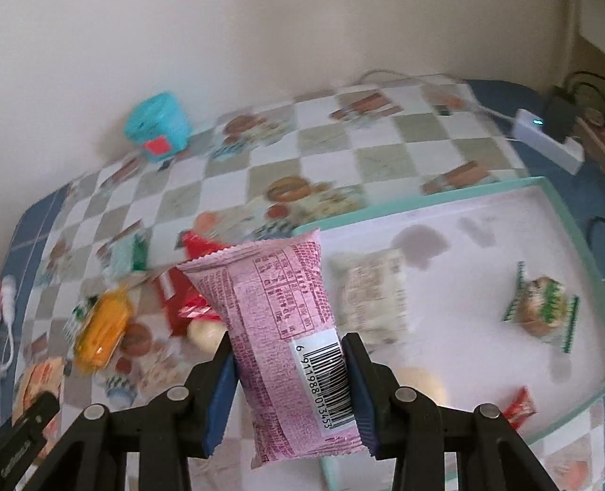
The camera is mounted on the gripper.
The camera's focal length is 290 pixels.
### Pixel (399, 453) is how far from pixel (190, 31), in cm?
49.2 cm

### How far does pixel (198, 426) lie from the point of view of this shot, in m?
0.062 m

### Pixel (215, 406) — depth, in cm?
6.9 cm

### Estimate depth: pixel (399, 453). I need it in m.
0.058 m

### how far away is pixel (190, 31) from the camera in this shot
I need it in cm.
31.9 cm

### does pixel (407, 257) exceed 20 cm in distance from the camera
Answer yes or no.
yes

